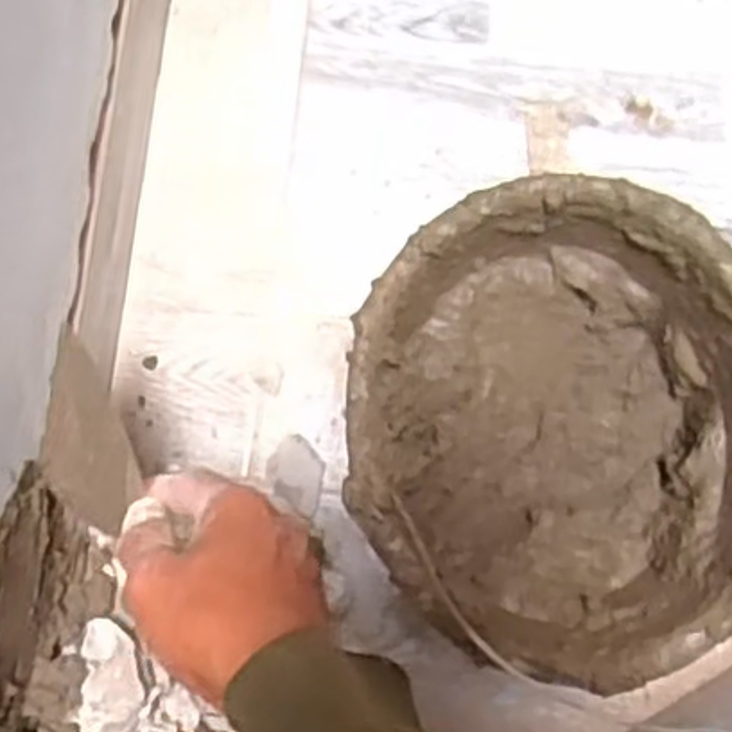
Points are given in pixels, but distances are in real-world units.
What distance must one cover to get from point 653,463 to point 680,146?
21.5cm

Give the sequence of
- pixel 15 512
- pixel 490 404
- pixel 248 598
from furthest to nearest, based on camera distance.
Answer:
pixel 490 404 → pixel 15 512 → pixel 248 598

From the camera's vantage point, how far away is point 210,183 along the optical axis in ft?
2.37

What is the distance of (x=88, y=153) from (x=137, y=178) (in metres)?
0.09

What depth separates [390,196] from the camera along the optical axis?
2.352 ft

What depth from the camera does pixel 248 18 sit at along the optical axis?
2.441ft

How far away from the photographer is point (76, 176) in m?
0.60

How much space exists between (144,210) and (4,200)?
210 millimetres

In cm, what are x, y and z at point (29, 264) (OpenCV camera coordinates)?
(-16.5, -5.0, 54.9)

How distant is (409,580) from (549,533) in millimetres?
109

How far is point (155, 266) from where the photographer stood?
716 mm

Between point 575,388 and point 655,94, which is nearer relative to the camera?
point 575,388

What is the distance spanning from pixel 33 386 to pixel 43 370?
0.01 meters

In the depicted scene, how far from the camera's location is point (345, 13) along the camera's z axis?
742 mm

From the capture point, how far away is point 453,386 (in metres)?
0.59

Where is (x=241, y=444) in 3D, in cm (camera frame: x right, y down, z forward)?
(-7.8, 4.9, 69.8)

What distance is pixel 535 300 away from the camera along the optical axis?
61.9cm

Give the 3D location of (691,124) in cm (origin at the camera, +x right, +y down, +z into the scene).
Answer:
(21.3, -15.8, 71.7)

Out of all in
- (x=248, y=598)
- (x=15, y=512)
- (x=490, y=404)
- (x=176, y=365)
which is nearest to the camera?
(x=248, y=598)

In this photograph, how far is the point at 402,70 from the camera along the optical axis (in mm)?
732

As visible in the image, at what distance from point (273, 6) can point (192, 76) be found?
7.3 cm

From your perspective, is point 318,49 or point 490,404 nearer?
point 490,404

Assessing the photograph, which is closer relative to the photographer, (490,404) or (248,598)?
(248,598)
